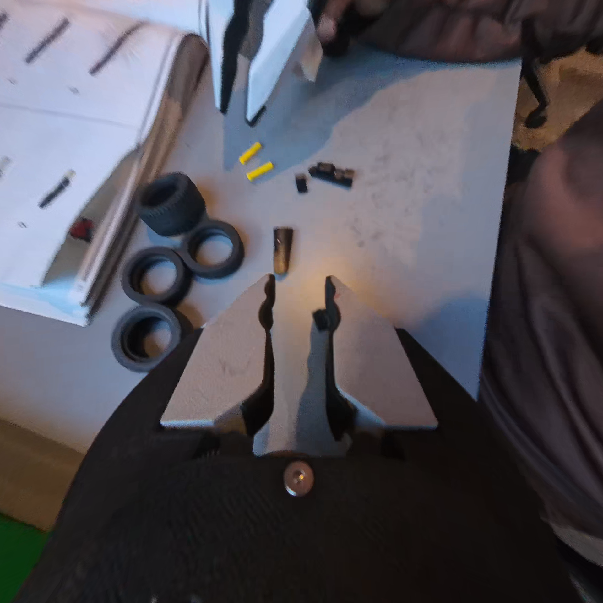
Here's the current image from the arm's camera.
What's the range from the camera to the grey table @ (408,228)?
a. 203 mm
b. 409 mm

a. 203 mm

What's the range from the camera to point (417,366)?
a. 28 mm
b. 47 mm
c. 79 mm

c. 79 mm

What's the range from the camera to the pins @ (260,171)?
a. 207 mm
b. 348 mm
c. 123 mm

a. 207 mm

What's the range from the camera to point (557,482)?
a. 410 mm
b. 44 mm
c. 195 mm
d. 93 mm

c. 195 mm

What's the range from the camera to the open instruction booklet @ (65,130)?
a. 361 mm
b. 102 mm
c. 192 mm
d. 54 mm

c. 192 mm

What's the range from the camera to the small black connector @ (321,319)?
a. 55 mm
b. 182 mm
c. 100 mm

b. 182 mm

